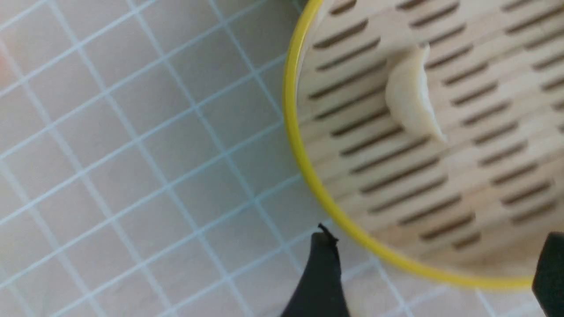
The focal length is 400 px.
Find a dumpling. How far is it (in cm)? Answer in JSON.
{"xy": [408, 100], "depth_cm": 21.7}
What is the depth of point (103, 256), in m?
0.273
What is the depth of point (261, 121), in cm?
26.4
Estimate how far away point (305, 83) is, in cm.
23.0
